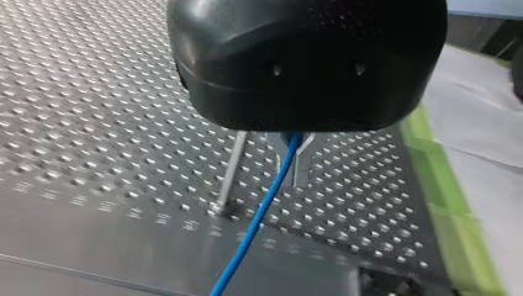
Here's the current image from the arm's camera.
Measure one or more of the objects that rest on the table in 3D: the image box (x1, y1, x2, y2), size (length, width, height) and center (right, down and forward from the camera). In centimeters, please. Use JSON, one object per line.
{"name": "silver metal rod", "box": [213, 131, 248, 213], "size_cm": [0.9, 0.5, 7.6], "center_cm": [-2.4, 2.1, 27.1]}

